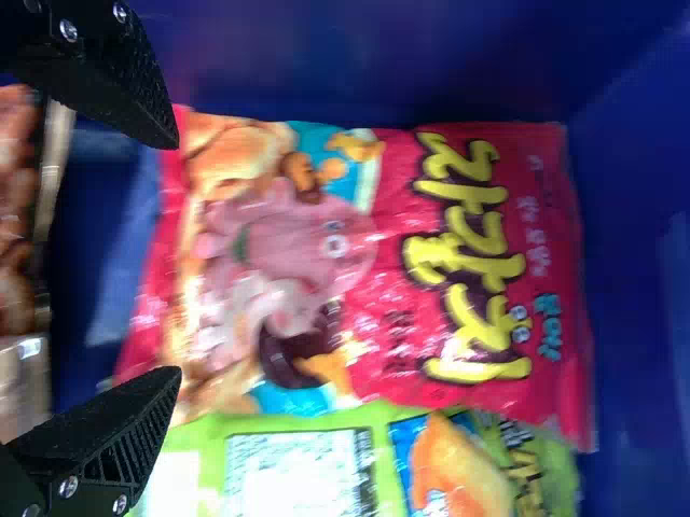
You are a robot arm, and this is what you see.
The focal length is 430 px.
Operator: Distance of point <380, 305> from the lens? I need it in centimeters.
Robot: 18.3
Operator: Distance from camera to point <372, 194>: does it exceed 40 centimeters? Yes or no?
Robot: No
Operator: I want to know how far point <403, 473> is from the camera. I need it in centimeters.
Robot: 19.3
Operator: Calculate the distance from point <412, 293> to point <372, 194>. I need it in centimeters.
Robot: 5.1
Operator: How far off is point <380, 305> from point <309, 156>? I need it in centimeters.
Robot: 8.3
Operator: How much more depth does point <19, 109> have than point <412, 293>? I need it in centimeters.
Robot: 3.0
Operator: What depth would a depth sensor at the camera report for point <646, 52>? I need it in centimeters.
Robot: 20.0
